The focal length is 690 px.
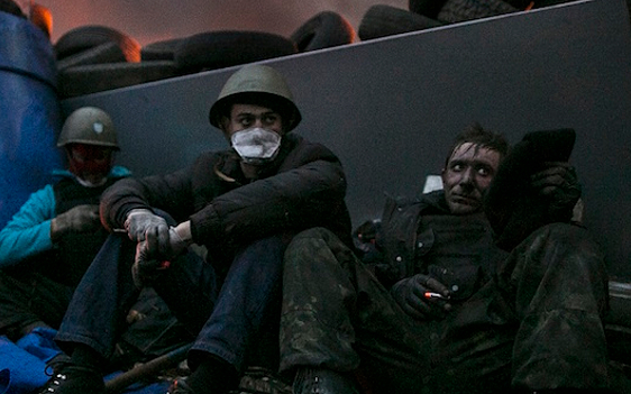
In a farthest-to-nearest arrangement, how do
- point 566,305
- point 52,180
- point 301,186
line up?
point 52,180 → point 301,186 → point 566,305

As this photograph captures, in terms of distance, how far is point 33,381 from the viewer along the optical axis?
2625mm

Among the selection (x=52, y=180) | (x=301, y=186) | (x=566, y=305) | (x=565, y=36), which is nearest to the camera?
(x=566, y=305)

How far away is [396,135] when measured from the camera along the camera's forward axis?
3.51m

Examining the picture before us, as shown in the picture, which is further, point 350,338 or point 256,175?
point 256,175

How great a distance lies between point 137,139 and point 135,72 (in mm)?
481

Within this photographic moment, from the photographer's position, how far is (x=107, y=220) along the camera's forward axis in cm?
244

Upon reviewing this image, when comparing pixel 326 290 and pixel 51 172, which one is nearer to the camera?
pixel 326 290

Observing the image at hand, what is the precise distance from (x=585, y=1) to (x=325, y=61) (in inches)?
49.6

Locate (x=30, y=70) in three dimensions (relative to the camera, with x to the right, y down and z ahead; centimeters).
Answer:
(-169, -76, 395)

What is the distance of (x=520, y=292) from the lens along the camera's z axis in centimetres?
205

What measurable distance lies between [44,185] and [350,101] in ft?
6.11

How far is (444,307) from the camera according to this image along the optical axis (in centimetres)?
228

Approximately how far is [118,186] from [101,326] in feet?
1.78

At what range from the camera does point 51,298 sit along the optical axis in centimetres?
340

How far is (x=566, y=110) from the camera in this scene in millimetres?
3119

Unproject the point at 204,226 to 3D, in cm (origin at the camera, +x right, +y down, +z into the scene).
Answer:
(-36, 9, 222)

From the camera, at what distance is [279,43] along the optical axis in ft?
13.9

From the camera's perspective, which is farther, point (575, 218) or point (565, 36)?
point (565, 36)

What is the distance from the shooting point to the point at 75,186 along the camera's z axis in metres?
3.63

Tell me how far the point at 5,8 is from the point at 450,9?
274cm

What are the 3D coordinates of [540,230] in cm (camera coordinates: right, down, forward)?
(64, 9, 207)

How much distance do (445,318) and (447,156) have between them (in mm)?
1028
